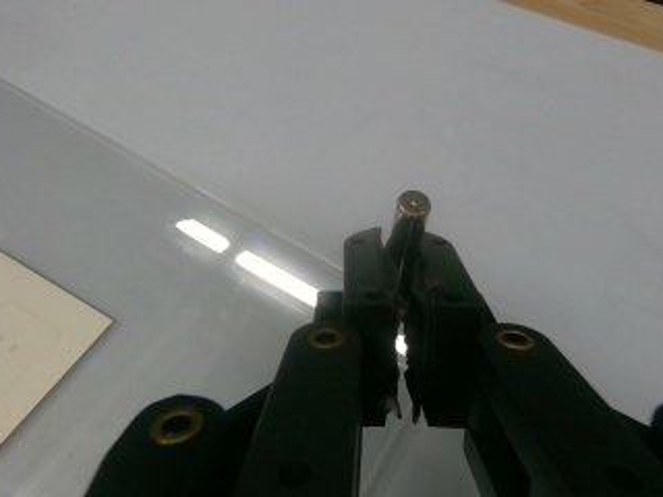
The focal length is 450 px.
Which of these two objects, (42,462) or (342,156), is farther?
(342,156)

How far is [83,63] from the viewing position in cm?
21.7

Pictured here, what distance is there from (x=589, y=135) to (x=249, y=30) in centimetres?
17.1

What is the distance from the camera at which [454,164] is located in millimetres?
180

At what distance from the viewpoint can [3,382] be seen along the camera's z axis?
0.438ft

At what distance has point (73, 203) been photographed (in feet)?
0.558

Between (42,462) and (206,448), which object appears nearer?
(206,448)

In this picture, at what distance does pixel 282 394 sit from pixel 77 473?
9.2cm

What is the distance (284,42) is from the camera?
226mm

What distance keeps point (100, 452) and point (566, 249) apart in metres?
0.160

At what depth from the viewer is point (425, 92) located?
0.670 ft

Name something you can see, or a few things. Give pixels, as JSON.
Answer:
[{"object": "small metal post", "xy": [409, 220]}]

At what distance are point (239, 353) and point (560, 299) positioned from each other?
10.6 cm

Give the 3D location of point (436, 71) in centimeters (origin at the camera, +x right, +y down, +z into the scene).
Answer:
(5.0, -8.5, 21.3)

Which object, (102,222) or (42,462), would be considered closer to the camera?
(42,462)

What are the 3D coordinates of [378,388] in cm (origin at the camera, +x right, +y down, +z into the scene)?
(0.9, 2.6, 8.3)

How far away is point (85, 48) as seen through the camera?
223 millimetres

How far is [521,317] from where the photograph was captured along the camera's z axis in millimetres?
143
